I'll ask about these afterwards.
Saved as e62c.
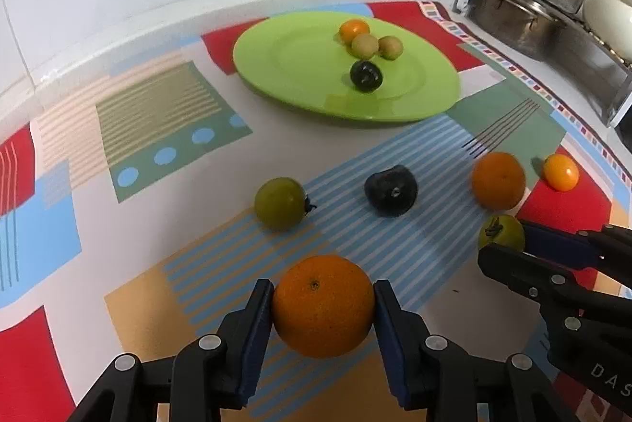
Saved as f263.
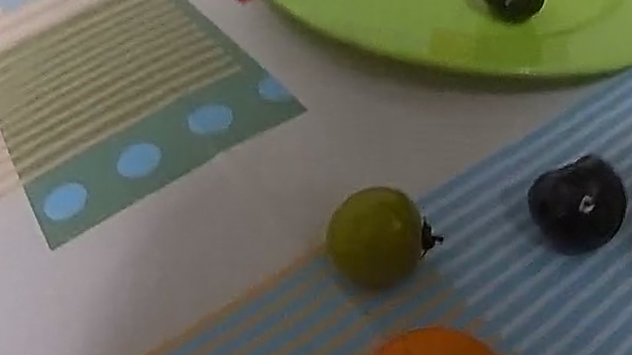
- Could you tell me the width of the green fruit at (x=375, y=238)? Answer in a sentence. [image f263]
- I'd estimate 1.2 inches.
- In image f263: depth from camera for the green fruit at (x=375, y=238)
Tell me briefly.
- Close to 6.7 inches.
